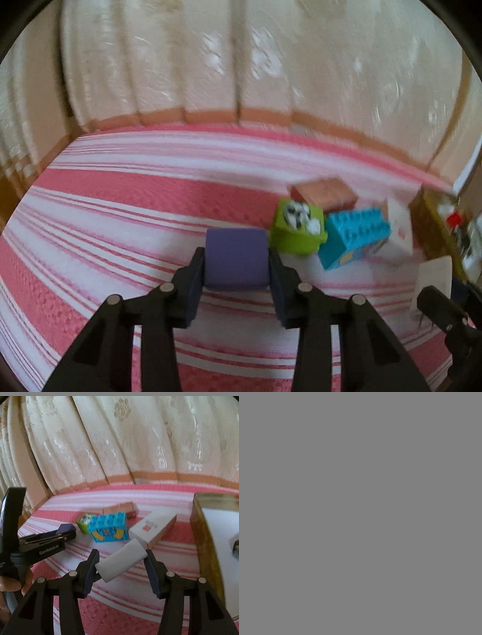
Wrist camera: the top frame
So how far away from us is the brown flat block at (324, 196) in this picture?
The depth is 17.3 centimetres.
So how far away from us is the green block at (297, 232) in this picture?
The depth is 12.5 centimetres.
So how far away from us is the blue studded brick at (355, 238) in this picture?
The depth is 11.5 centimetres.
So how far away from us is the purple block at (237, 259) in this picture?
The depth is 10.5 centimetres.
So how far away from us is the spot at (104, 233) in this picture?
The depth is 14.7 centimetres.
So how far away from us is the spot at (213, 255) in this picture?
The depth is 10.7 centimetres.
